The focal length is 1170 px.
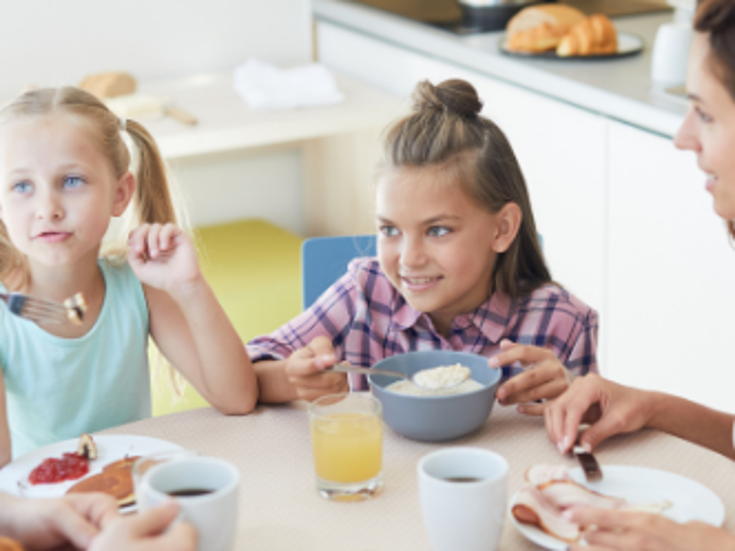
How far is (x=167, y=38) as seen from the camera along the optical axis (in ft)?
9.84

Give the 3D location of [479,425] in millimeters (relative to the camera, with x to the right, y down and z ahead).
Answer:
(114, 154, 1190)

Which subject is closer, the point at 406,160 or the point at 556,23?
the point at 406,160

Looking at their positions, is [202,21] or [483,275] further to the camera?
[202,21]

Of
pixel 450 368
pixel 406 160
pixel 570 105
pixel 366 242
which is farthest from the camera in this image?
pixel 570 105

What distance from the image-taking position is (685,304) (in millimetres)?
2157

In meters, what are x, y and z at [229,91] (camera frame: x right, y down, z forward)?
(-0.34, -0.45, 2.89)

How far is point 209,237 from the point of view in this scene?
298cm

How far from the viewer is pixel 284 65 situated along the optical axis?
10.3ft

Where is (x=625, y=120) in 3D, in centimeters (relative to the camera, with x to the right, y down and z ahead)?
(48, -29, 218)

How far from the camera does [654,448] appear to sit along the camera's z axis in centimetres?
116

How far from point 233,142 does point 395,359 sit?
1.37 meters

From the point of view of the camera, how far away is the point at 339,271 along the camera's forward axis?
5.89 ft

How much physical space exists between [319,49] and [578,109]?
1081mm

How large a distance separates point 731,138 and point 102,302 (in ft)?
2.67

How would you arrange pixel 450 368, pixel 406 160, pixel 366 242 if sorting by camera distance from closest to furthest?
pixel 450 368 < pixel 406 160 < pixel 366 242

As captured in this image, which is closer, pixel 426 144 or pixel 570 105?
pixel 426 144

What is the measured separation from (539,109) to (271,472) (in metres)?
1.44

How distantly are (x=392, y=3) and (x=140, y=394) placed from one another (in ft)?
5.90

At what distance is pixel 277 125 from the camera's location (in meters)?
2.58

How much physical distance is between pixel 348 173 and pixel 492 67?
24.5 inches

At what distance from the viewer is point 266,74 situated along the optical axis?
9.58ft

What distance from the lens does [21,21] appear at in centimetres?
281
